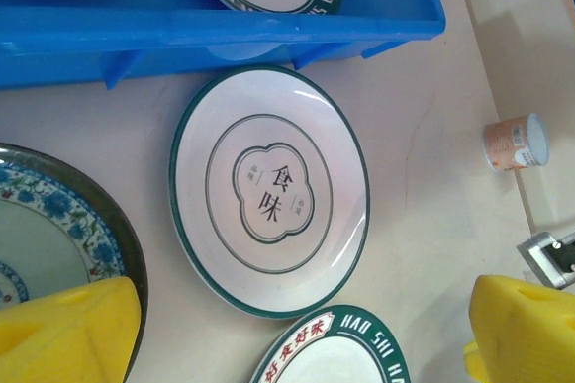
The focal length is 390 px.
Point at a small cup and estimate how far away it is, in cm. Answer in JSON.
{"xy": [516, 143], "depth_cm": 52.7}
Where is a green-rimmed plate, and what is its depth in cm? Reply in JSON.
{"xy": [269, 189], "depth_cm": 28.7}
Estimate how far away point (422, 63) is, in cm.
48.7
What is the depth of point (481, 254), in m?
0.493
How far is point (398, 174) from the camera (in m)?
0.406
